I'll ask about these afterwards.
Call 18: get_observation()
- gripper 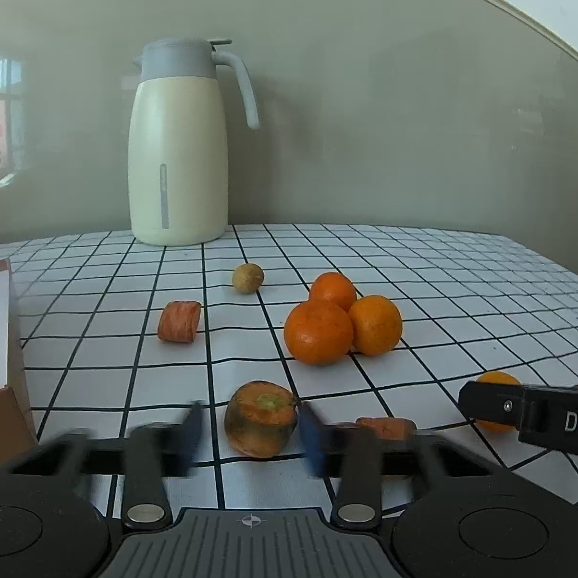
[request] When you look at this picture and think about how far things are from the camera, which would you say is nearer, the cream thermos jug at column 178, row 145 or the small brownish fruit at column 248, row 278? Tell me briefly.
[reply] Looks like the small brownish fruit.
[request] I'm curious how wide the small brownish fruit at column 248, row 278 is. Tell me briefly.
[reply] Maybe 1.1 in.
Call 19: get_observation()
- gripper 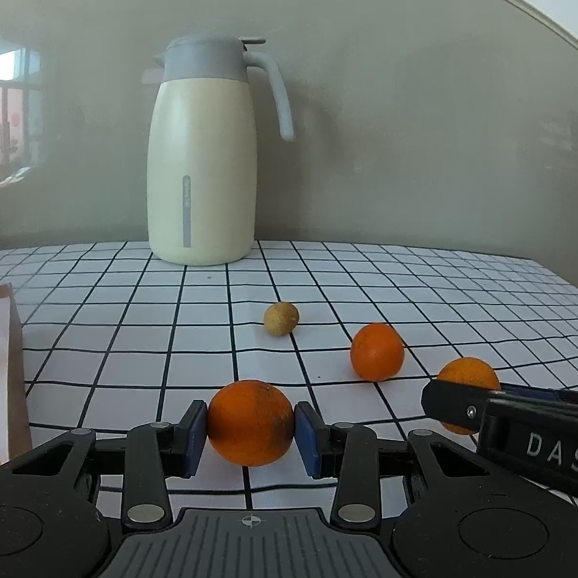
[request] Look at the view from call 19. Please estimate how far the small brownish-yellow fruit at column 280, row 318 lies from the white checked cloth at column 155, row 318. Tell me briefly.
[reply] Around 4.2 in.
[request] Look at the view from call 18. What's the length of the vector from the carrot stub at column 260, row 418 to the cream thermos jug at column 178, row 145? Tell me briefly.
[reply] 13.9 in
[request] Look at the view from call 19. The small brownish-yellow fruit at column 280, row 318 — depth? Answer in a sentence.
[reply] That's 10.6 in.
